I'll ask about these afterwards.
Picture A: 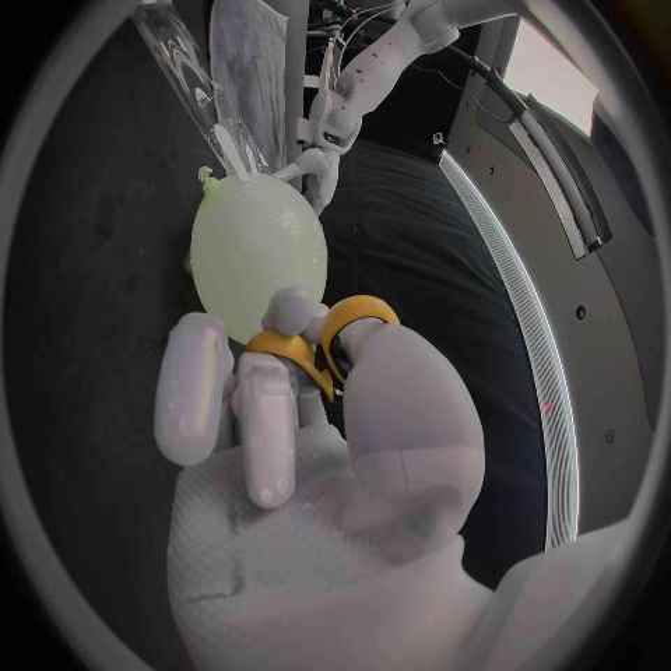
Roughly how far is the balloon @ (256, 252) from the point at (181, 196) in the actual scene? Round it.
0.12 m.
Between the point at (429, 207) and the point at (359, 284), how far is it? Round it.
1.16 m.
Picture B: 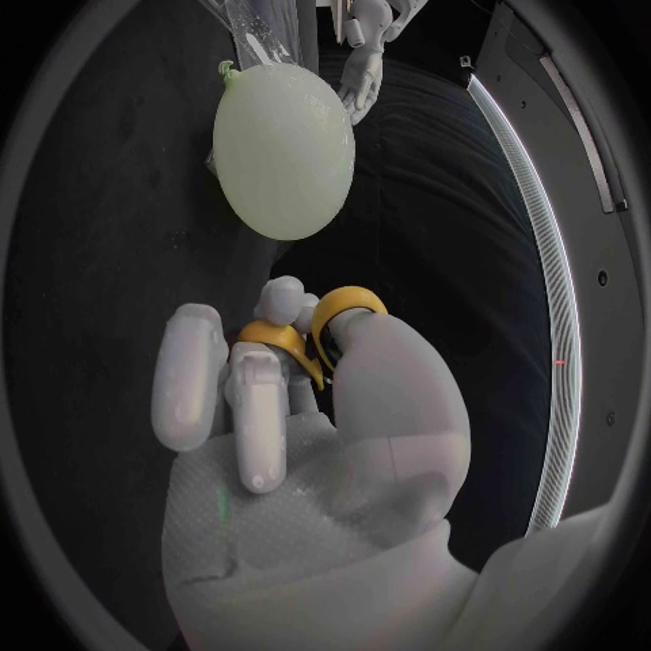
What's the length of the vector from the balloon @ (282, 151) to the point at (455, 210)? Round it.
1.10 m.
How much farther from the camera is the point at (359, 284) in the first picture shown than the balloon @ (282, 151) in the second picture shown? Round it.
0.80 m.
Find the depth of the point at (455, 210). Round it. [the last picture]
0.79 m.
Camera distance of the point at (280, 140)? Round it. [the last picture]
0.12 m.
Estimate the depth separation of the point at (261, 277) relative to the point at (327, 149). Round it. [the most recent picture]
0.20 m.
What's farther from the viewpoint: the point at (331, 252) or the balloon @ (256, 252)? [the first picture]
The point at (331, 252).
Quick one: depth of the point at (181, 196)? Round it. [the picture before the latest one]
0.14 m.
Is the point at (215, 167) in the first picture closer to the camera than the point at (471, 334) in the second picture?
Yep.
